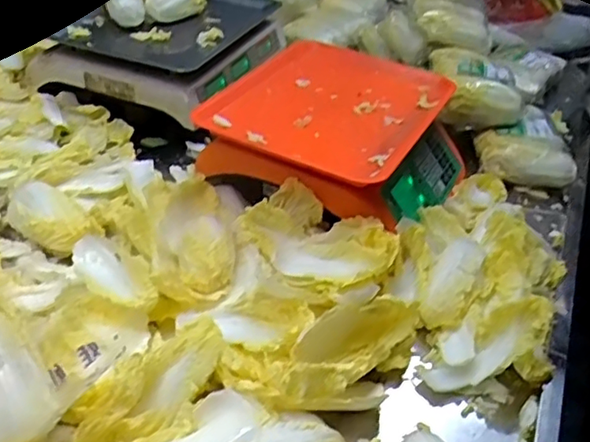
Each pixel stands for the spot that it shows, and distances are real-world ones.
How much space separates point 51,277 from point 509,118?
610 mm

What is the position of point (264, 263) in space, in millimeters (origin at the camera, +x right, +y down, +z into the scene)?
(-30, 41, 601)

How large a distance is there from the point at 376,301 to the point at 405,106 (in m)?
0.287

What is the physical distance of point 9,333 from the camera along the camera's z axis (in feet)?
1.497

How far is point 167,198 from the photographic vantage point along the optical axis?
66.0cm

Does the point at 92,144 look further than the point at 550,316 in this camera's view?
Yes

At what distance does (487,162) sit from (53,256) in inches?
21.34

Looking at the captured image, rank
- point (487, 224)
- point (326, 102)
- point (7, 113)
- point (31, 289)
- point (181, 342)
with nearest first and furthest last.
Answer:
point (181, 342)
point (31, 289)
point (487, 224)
point (326, 102)
point (7, 113)

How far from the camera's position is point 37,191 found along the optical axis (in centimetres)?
65.0

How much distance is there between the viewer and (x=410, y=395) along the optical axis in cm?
56.3

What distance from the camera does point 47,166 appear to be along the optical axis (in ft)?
2.300

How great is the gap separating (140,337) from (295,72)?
40.2 cm

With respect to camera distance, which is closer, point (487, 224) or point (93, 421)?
point (93, 421)

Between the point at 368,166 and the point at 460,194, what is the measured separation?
158 mm

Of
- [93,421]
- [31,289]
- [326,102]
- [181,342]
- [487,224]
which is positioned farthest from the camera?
[326,102]

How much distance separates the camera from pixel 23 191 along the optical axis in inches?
25.59

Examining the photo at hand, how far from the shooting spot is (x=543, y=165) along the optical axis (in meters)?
0.781

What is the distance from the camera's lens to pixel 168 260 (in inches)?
24.12

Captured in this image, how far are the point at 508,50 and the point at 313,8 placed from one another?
1.223ft

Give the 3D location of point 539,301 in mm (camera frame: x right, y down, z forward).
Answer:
(219, 72, 551)

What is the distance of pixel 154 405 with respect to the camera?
1.612 feet

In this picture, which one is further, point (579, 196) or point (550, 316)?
point (579, 196)

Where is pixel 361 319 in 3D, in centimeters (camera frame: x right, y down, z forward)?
(6.1, 8.9, 55.9)
